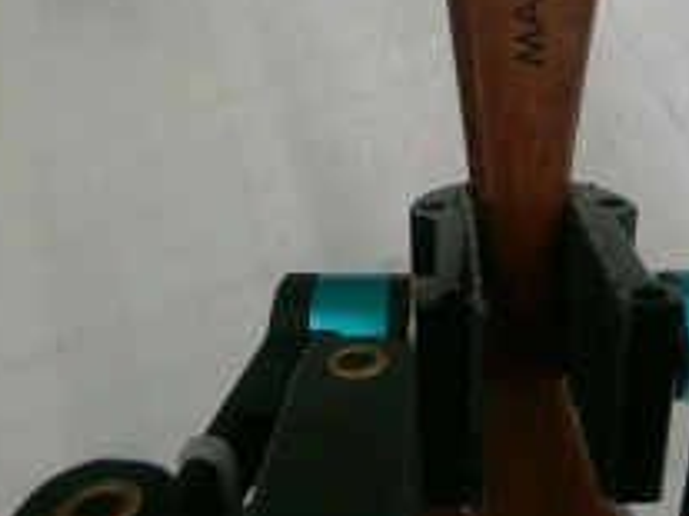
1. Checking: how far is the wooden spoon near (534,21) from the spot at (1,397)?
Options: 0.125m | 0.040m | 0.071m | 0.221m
0.221m
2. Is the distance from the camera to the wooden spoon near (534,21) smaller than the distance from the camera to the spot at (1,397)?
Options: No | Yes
Yes
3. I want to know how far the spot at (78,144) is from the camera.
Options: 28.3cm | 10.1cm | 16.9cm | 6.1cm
28.3cm
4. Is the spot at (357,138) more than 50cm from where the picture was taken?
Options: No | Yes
No
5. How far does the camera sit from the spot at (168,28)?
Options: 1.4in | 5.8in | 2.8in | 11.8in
11.8in
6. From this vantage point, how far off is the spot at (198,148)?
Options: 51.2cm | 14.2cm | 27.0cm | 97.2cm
27.0cm
